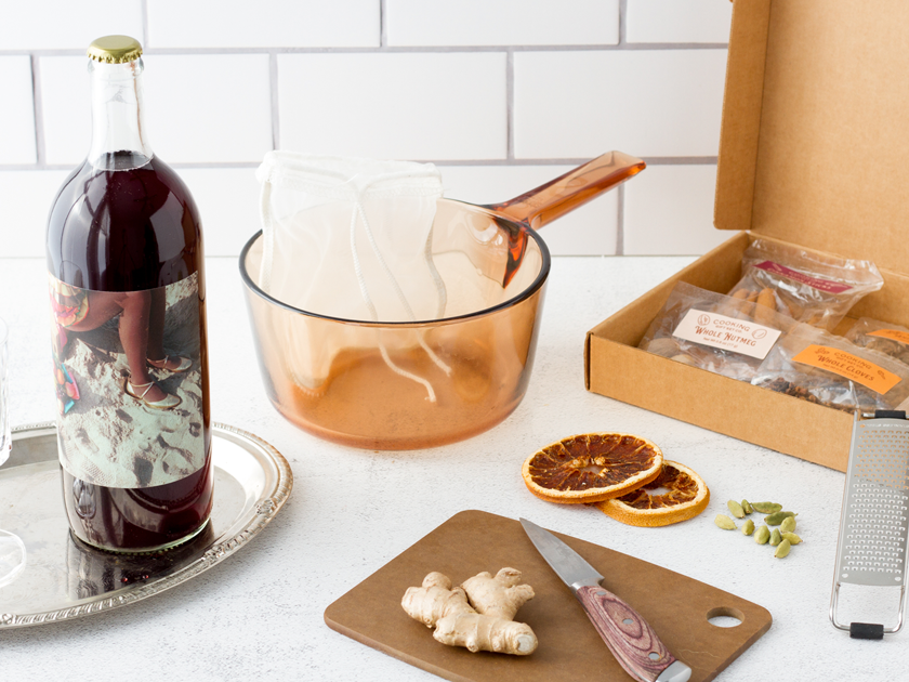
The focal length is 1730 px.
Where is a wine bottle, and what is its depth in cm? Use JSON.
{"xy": [130, 330], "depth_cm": 91.7}
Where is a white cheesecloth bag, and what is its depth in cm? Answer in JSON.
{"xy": [348, 251], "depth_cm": 120.5}
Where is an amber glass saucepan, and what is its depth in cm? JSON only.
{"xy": [432, 352], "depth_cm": 109.4}
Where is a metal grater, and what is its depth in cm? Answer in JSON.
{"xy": [877, 512], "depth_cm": 97.6}
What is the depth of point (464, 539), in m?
1.008
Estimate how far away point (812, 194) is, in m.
1.298
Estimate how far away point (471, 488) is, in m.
1.078
